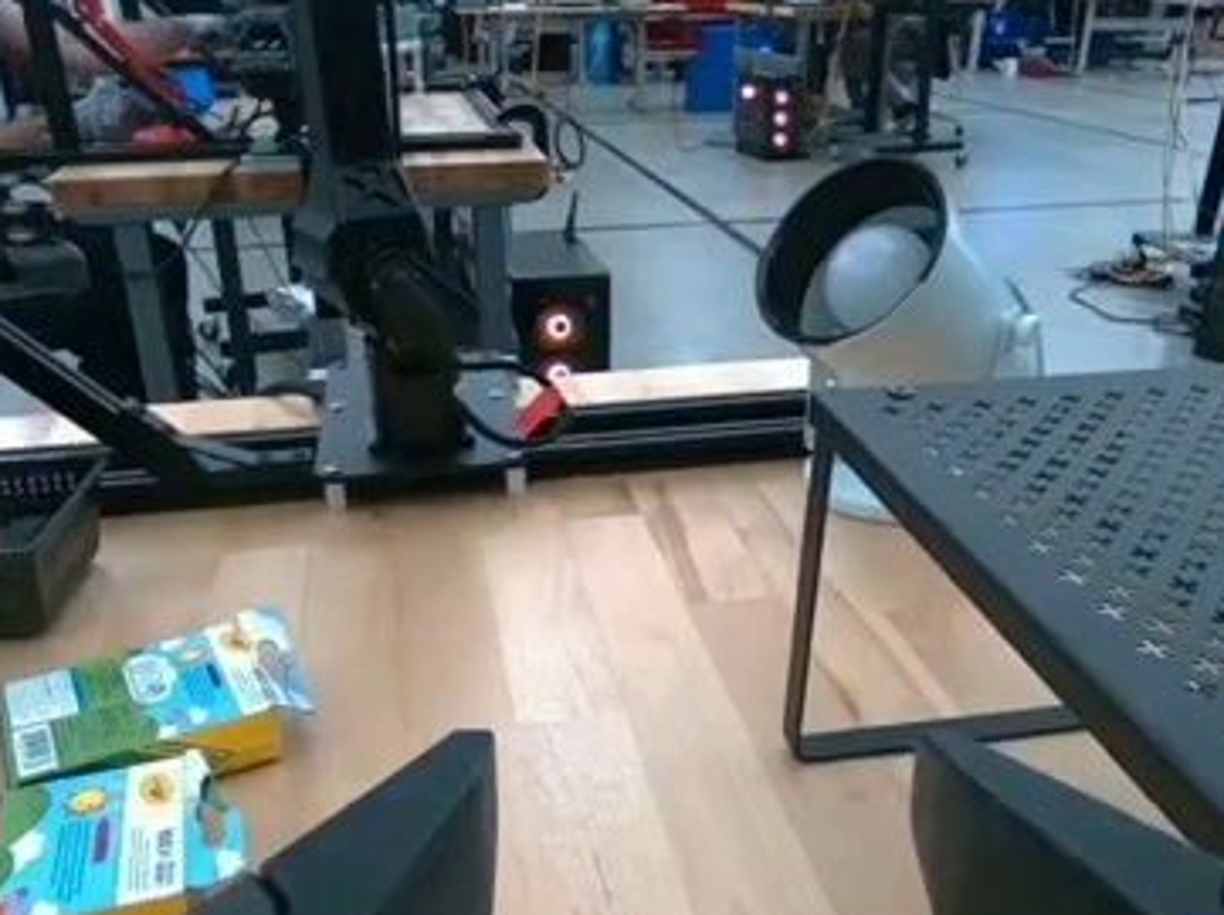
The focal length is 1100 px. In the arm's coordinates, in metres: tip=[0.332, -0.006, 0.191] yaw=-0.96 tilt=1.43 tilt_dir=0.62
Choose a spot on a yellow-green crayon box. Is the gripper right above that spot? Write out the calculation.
Yellow-green crayon box: pixel (201, 689)
Spot straight below the gripper: below the picture
Error right in the picture ≈ -0.181 m
Error up in the picture ≈ 0.282 m
Picture right, in the arm's axes = (cos(yaw), sin(yaw)) = (cos(-0.96), sin(-0.96)) = (0.574, -0.819)
Picture up, in the arm's axes = (-sin(yaw), cos(yaw)) = (0.819, 0.574)
Move = error right × picture right + error up × picture up = -0.181 × (0.574, -0.819) + 0.282 × (0.819, 0.574) = (0.127, 0.310) m
New position = tip + move = (0.332, -0.006) + (0.127, 0.310) = (0.459, 0.304) m
Distance to move = √(0.127² + 0.310²) = 0.335 m
Lined up (within 0.02 m)? 0.335 ≥ 0.02, so no
